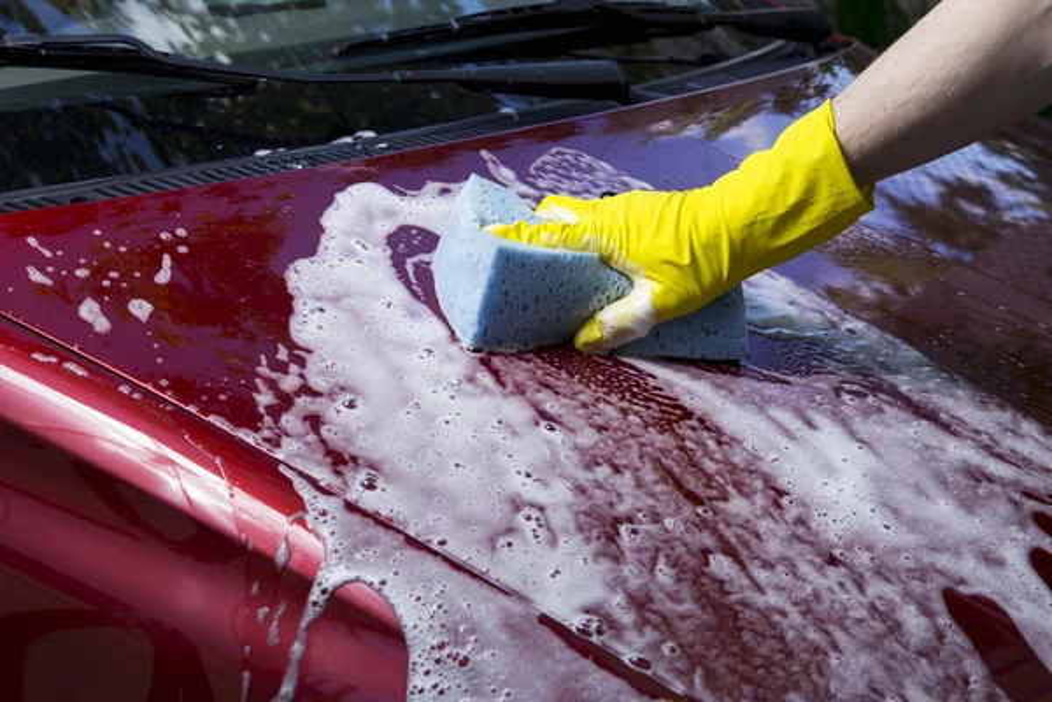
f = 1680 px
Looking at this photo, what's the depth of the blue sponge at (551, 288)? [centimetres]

Roughly 105.9 cm

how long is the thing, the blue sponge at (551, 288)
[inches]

Roughly 8.0 in

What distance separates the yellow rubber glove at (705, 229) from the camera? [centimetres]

Roughly 111.1 cm

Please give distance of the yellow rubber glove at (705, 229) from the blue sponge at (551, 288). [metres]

Roughly 0.123 m

